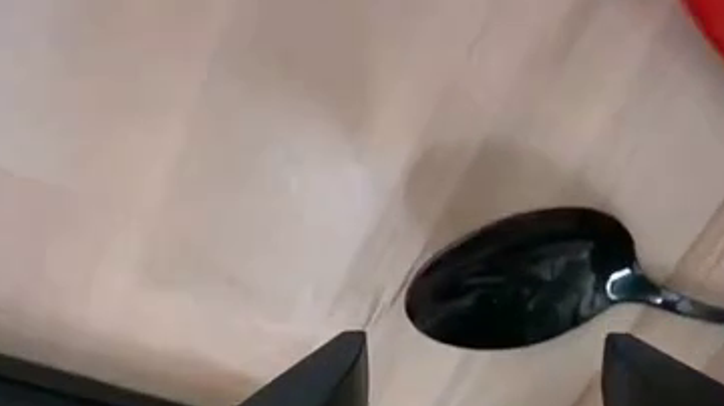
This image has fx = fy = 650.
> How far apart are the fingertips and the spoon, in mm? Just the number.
41
